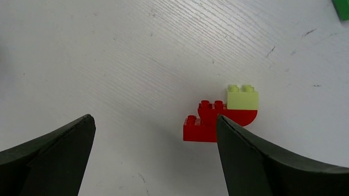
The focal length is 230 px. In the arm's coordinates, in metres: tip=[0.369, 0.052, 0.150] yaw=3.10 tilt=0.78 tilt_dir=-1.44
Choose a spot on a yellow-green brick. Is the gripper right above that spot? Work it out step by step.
Yellow-green brick: pixel (243, 101)
Spot straight below the gripper: (178, 95)
Error right in the image ≈ 0.073 m
Error up in the image ≈ -0.001 m
Image right, in the arm's axes = (cos(yaw), sin(yaw)) = (cos(3.10), sin(3.10)) = (-0.999, 0.042)
Image up, in the arm's axes = (-sin(yaw), cos(yaw)) = (-0.042, -0.999)
Move = error right × image right + error up × image up = 0.073 × (-0.999, 0.042) + (-0.001) × (-0.042, -0.999) = (-0.073, 0.004) m
New position = tip + move = (0.369, 0.052) + (-0.073, 0.004) = (0.296, 0.056) m
Length of the move = √((-0.073)² + 0.004²) = 0.073 m
Lined up (within 0.02 m)? 0.073 ≥ 0.02, so no
